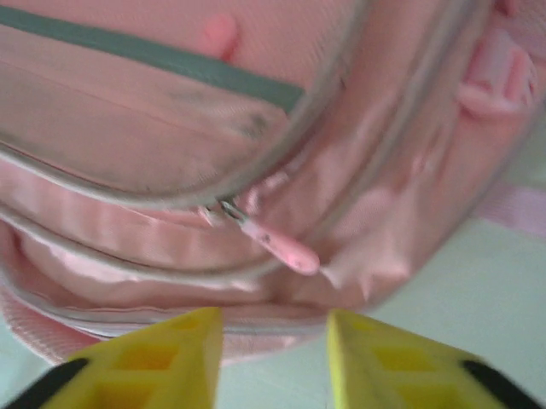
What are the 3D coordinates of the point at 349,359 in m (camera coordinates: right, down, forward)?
(0.017, 0.033, 0.071)

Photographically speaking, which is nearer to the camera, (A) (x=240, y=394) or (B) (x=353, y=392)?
(B) (x=353, y=392)

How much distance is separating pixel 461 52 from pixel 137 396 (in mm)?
172

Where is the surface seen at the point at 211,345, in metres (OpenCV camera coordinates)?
(-0.014, 0.035, 0.081)

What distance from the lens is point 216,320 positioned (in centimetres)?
8.5

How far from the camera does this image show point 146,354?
2.86 inches

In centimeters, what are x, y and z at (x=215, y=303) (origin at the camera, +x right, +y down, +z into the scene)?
(-2.6, 4.8, 16.1)

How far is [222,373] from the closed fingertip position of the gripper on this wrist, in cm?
16.3

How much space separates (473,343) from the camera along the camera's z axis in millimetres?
190

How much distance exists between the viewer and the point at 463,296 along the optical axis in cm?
19.5

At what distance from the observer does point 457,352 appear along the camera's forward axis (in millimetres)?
67

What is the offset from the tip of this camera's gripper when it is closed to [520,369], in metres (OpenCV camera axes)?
(0.137, 0.058, 0.089)

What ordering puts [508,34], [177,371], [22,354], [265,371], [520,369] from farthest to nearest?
[22,354] → [265,371] → [520,369] → [508,34] → [177,371]

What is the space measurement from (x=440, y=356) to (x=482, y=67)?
139 mm

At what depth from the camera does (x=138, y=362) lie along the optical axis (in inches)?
2.85

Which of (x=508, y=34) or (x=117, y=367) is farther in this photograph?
(x=508, y=34)

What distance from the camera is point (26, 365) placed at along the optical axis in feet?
0.904

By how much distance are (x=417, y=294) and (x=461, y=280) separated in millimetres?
26

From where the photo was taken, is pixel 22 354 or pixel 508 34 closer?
pixel 508 34

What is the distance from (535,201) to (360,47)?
136 mm

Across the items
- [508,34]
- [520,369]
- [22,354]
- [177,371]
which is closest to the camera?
[177,371]

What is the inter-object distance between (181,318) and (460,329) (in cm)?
17.8

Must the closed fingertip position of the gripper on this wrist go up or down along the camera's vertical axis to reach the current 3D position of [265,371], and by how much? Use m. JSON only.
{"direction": "down", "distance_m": 0.078}

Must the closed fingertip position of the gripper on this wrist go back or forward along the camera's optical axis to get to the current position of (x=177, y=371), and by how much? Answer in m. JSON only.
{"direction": "back", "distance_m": 0.033}

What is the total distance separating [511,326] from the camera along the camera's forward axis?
187 millimetres

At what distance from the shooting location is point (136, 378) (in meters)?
0.059

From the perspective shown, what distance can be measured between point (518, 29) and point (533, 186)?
8.6 centimetres
